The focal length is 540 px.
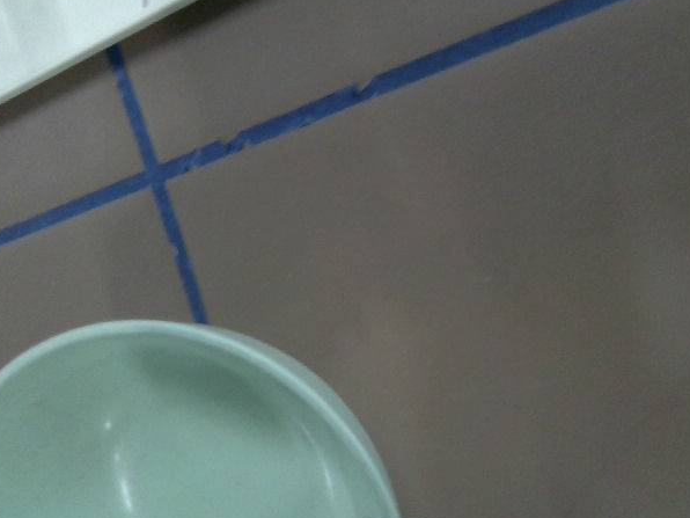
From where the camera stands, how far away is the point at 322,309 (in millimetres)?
287

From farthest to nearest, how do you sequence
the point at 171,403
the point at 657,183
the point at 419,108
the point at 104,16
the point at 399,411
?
the point at 104,16
the point at 399,411
the point at 419,108
the point at 657,183
the point at 171,403

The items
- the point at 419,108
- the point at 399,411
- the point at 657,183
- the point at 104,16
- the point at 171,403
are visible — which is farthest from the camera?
the point at 104,16

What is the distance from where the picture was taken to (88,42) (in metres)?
0.311

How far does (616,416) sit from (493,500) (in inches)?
2.92

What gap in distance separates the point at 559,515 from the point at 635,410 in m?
0.064

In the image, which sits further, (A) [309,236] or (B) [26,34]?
(B) [26,34]

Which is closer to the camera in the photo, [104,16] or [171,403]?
[171,403]

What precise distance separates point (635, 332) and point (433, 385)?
0.097 metres

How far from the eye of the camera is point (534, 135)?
0.242 metres

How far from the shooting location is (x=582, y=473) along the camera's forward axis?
25.2 cm

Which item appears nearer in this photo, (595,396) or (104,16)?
(595,396)

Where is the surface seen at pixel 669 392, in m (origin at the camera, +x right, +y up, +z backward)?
(0.145, -0.060, -0.236)

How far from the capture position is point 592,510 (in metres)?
0.253

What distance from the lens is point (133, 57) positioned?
12.09 inches

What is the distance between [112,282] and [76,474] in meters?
0.160

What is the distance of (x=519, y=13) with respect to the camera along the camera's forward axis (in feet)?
0.783

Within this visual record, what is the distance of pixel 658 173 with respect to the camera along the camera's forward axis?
22.8 cm

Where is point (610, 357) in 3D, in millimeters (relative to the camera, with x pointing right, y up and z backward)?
(122, -45, -243)

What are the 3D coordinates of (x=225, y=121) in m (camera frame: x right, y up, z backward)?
(-0.065, 0.075, -0.293)

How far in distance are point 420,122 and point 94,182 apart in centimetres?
20.1

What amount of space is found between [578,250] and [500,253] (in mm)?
34

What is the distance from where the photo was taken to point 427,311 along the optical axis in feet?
0.880
